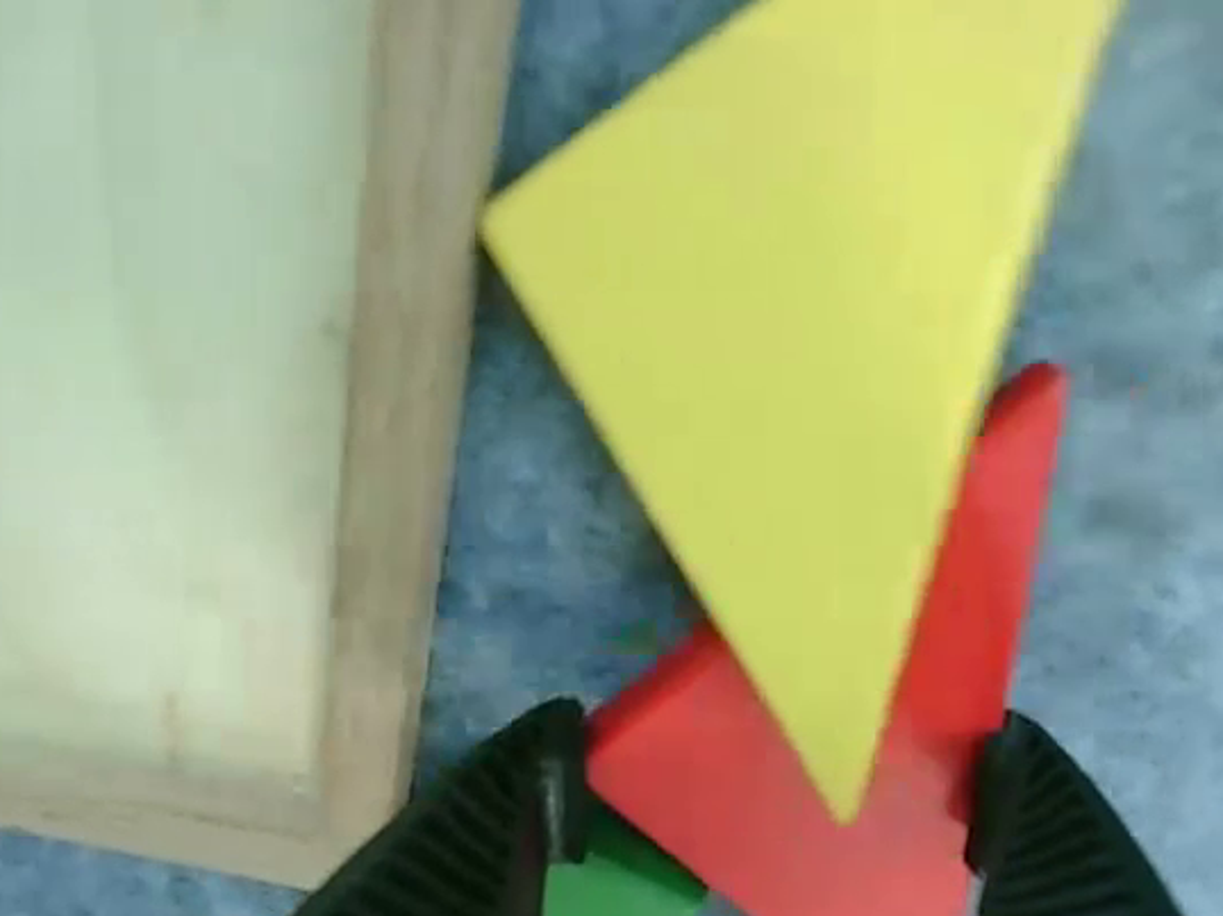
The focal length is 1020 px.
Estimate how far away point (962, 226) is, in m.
0.083
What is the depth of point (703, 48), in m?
0.084
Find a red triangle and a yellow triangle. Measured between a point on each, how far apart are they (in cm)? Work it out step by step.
Red triangle: pixel (862, 896), depth ~ 12.0 cm
Yellow triangle: pixel (767, 267), depth ~ 8.7 cm
Offset in the image plane ~ 6.6 cm
Depth offset = 12.0 - 8.7 = 3.3 cm
Total distance = sqrt(offset in the image plane**2 + depth offset**2) = sqrt(6.6**2 + 3.3**2) = 7.4 cm
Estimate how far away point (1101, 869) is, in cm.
9.2
